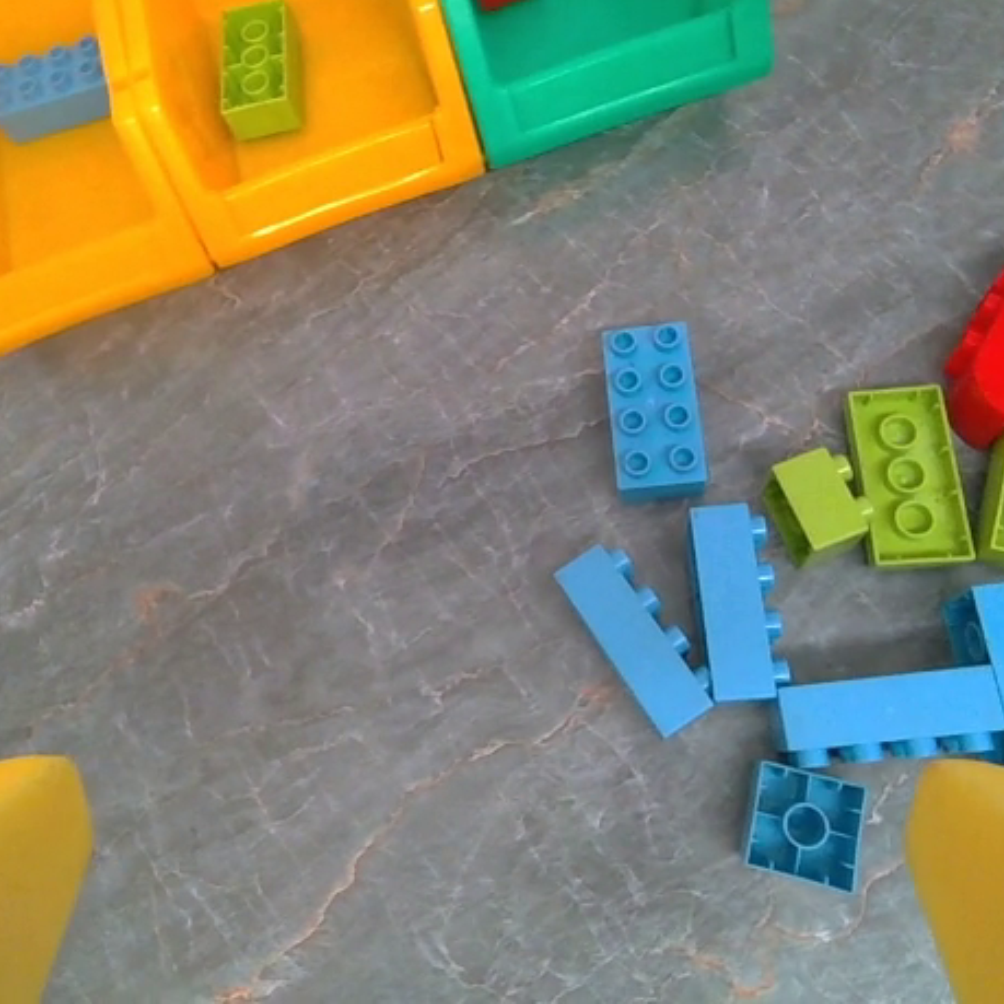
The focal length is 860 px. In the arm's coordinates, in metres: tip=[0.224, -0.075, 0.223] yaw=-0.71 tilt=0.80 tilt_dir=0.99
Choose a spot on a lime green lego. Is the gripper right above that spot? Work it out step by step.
Lime green lego: pixel (259, 31)
Where the gripper would land: (587, 789)
Gap right in the picture ≈ -0.140 m
Gap up in the picture ≈ 0.340 m
Picture right, in the arm's axes = (cos(yaw), sin(yaw)) = (cos(-0.71), sin(-0.71)) = (0.758, -0.652)
Picture up, in the arm's axes = (-sin(yaw), cos(yaw)) = (0.652, 0.758)
Move = gap right × picture right + gap up × picture up = -0.140 × (0.758, -0.652) + 0.340 × (0.652, 0.758) = (0.116, 0.349) m
Goal = tip + move = (0.224, -0.075) + (0.116, 0.349) = (0.340, 0.274) m
Distance to move = √(0.116² + 0.349²) = 0.368 m
Lined up (within 0.02 m)? 0.368 ≥ 0.02, so no
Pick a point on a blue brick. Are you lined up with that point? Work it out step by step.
Blue brick: pixel (617, 611)
Where the gripper would land: (587, 789)
Gap right in the picture ≈ 0.013 m
Gap up in the picture ≈ 0.055 m
Picture right, in the arm's axes = (cos(yaw), sin(yaw)) = (cos(-0.71), sin(-0.71)) = (0.758, -0.652)
Picture up, in the arm's axes = (-sin(yaw), cos(yaw)) = (0.652, 0.758)
Move = gap right × picture right + gap up × picture up = 0.013 × (0.758, -0.652) + 0.055 × (0.652, 0.758) = (0.046, 0.033) m
Goal = tip + move = (0.224, -0.075) + (0.046, 0.033) = (0.270, -0.042) m
Distance to move = √(0.046² + 0.033²) = 0.057 m
Lined up (within 0.02 m)? 0.057 ≥ 0.02, so no
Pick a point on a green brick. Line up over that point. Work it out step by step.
Green brick: pixel (900, 434)
Where the gripper would land: (587, 789)
Gap right in the picture ≈ 0.117 m
Gap up in the picture ≈ 0.119 m
Picture right, in the arm's axes = (cos(yaw), sin(yaw)) = (cos(-0.71), sin(-0.71)) = (0.758, -0.652)
Picture up, in the arm's axes = (-sin(yaw), cos(yaw)) = (0.652, 0.758)
Move = gap right × picture right + gap up × picture up = 0.117 × (0.758, -0.652) + 0.119 × (0.652, 0.758) = (0.166, 0.014) m
Goal = tip + move = (0.224, -0.075) + (0.166, 0.014) = (0.390, -0.061) m
Distance to move = √(0.166² + 0.014²) = 0.167 m
Lined up before moving (within 0.02 m)? 0.167 ≥ 0.02, so no
